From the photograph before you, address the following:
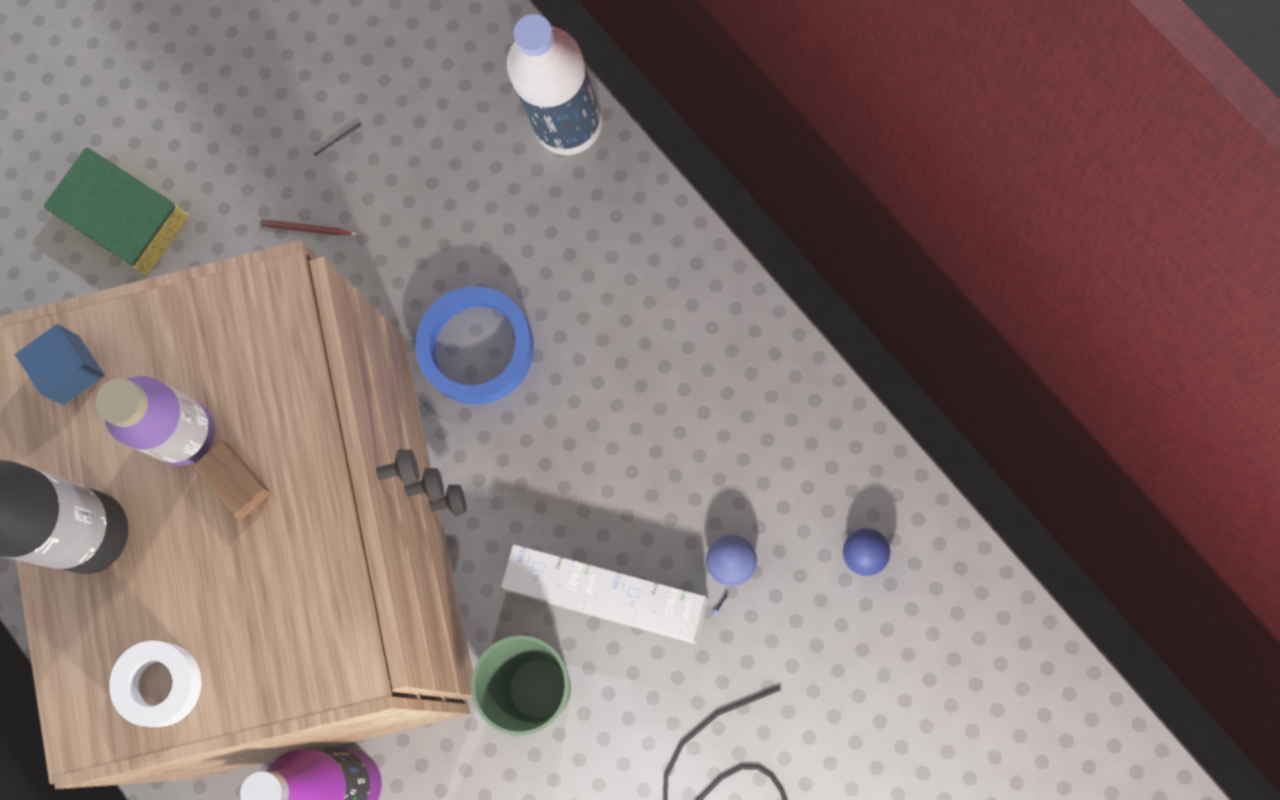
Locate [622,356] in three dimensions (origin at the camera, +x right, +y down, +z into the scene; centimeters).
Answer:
(-1.5, -3.8, 148.8)

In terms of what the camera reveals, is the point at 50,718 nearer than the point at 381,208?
Yes

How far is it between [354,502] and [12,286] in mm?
525

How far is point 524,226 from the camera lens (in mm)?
1520

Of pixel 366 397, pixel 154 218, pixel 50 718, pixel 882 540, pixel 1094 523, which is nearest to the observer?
pixel 50 718

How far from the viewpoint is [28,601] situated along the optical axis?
1.21 metres

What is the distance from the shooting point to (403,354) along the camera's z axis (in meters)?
1.48

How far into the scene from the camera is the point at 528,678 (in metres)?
1.44

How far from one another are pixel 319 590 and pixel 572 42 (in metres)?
0.50

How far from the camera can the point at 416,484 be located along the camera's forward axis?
52.67 inches

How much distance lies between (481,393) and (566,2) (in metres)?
0.91

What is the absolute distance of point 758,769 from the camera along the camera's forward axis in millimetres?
1405

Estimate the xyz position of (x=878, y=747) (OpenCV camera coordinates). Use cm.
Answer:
(19.6, 28.6, 140.2)

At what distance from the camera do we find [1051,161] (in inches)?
45.56

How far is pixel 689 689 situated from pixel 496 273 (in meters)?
0.40

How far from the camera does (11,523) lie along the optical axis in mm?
1060

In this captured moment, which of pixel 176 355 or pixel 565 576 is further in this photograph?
pixel 565 576

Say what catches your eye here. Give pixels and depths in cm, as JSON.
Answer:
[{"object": "ball", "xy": [866, 552], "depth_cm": 139.5}]
